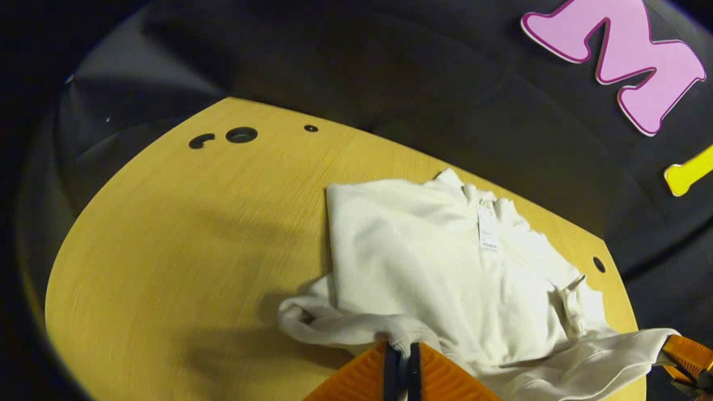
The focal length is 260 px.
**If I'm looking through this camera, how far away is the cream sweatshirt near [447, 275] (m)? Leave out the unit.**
0.260

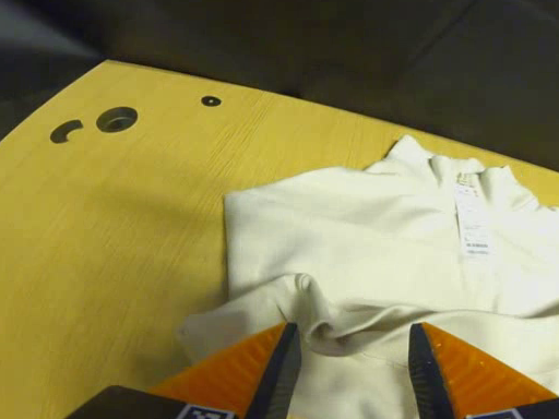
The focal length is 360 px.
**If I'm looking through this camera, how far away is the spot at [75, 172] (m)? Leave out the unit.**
0.356

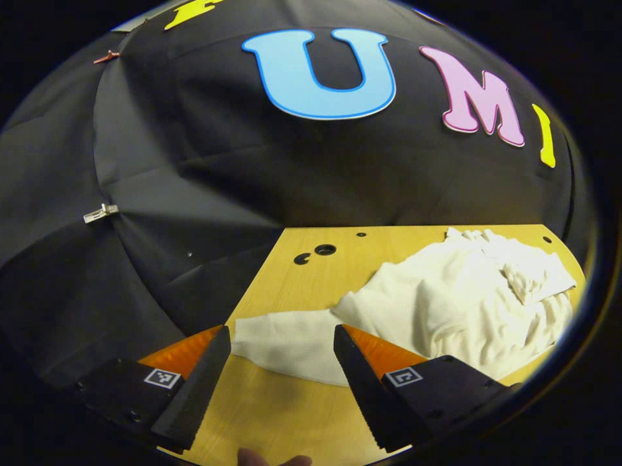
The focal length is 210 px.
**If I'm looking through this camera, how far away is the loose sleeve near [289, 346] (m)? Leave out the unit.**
0.259

